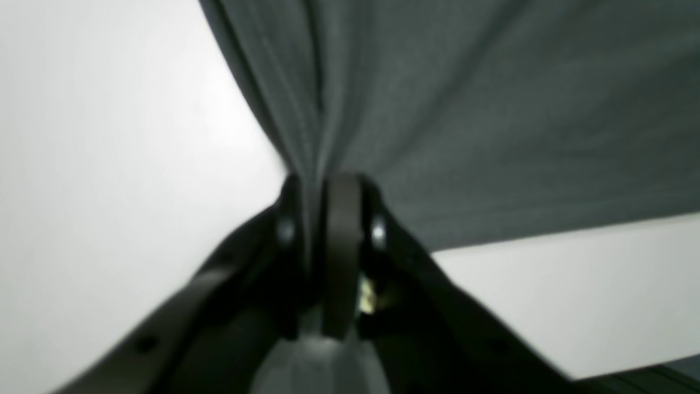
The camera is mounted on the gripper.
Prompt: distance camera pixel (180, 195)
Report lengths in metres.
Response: 0.115 m

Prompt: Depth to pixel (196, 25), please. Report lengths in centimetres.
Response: 11.3 cm

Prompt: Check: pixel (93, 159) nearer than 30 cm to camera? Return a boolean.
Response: True

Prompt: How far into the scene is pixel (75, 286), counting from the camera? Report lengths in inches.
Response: 4.3 in

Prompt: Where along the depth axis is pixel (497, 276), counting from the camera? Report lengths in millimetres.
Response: 141 mm

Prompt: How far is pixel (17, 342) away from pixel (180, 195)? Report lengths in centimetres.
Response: 6.4 cm

